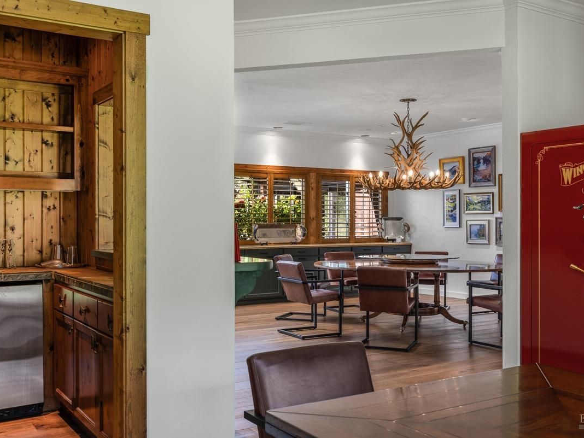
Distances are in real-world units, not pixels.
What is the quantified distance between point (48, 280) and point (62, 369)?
0.58m

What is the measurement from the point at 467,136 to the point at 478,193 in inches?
37.1

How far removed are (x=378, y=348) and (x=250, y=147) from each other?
4.43m

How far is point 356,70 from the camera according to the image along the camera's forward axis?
568cm

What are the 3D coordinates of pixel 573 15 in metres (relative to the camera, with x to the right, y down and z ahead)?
(1.83, -1.33, 3.84)

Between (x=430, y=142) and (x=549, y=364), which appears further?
(x=430, y=142)

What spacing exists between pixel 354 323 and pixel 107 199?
4.03 metres

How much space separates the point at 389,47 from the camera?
154 inches

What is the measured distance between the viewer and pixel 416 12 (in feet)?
12.6

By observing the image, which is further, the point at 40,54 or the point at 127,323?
the point at 40,54

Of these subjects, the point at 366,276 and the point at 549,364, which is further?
the point at 366,276

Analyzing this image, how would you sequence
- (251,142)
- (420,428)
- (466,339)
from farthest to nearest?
(251,142) > (466,339) > (420,428)

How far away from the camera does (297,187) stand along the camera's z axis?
970 cm

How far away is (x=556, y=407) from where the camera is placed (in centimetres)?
151

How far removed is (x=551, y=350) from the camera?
331cm

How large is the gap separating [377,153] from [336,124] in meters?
1.80

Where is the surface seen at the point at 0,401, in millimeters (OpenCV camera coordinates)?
(-1774, 1111, 3611)

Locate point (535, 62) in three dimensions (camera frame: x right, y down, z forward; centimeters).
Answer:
(152, -97, 367)

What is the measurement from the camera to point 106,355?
9.63 feet

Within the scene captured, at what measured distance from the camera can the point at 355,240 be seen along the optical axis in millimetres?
10250

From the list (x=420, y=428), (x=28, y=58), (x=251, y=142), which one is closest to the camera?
(x=420, y=428)

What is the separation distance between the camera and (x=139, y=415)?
8.63ft

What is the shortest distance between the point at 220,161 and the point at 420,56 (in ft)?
5.94
